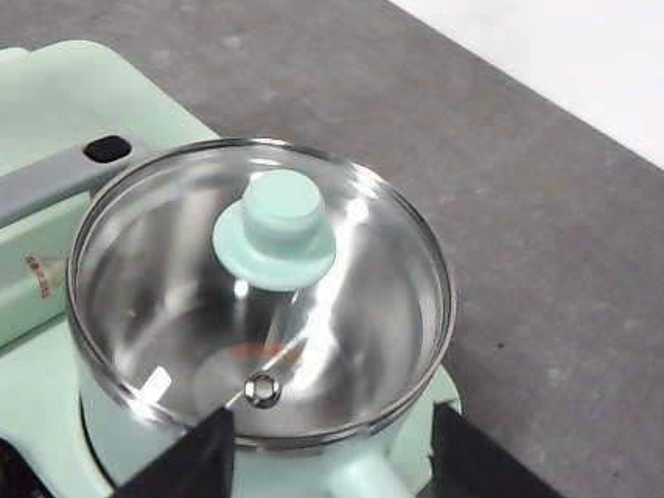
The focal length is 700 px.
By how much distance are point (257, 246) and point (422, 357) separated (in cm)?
8.2

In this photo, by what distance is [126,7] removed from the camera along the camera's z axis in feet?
2.19

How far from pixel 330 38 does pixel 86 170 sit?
1.387ft

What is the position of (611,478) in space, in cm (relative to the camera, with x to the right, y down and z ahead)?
(16.7, 13.7, 42.0)

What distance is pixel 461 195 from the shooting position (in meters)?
0.57

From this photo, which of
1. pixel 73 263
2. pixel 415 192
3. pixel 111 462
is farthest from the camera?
pixel 415 192

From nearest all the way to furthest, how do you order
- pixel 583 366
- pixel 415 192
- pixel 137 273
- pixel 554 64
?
pixel 137 273 < pixel 583 366 < pixel 415 192 < pixel 554 64

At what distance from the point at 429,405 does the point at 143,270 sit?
0.16 metres

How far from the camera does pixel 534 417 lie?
17.28 inches

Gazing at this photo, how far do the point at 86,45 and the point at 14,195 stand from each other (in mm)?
184

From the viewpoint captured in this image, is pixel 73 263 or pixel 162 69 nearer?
pixel 73 263

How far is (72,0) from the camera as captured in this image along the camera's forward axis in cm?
65.5

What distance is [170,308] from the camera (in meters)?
0.33

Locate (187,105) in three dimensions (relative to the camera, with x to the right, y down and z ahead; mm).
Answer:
(-120, -119, 584)

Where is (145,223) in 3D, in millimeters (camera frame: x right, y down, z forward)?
(-85, -12, 318)

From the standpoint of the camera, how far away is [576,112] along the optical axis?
687 millimetres

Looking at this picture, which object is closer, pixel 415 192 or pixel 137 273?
pixel 137 273

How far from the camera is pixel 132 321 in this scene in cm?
31.2

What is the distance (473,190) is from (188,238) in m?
0.31

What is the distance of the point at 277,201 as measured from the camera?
25.5 centimetres

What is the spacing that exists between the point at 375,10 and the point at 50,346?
0.54m

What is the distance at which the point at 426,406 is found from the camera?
36.3 cm

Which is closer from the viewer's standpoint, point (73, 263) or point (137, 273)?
point (73, 263)
